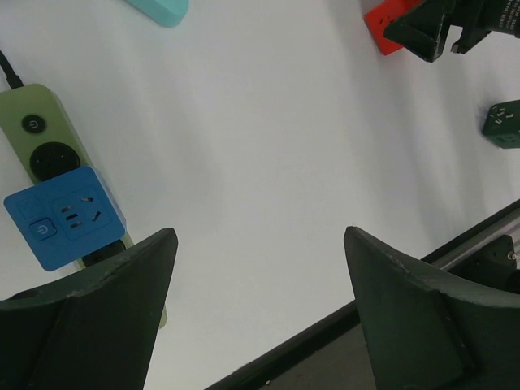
Which lateral direction decreases the gripper's distance from the blue cube adapter? -> left
If we want the gripper farther from the green power strip, do we nudge it right or left? -> right
Will moving the gripper forward by 2 cm undershoot the blue cube adapter at the fingertips? -> Yes
If the gripper moves 6 cm straight forward, do its fingertips overshoot the position level with the green power strip? -> No
